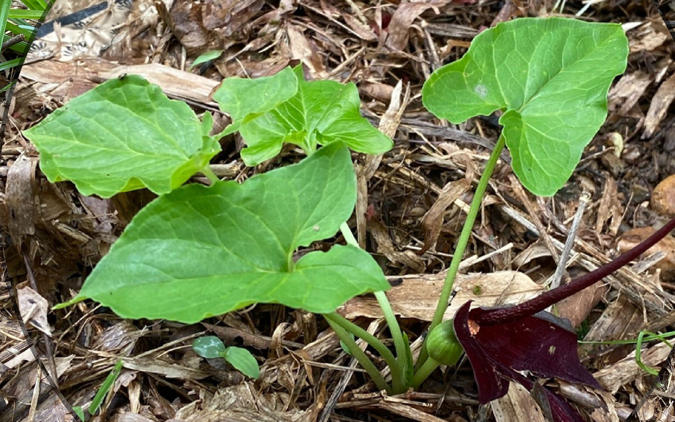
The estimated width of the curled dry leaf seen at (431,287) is 2.1 centimetres.
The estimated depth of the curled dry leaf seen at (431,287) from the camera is 37.8 centimetres.
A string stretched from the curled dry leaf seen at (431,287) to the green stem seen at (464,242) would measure 4.1 centimetres.
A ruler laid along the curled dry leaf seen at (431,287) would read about 9.5 centimetres.
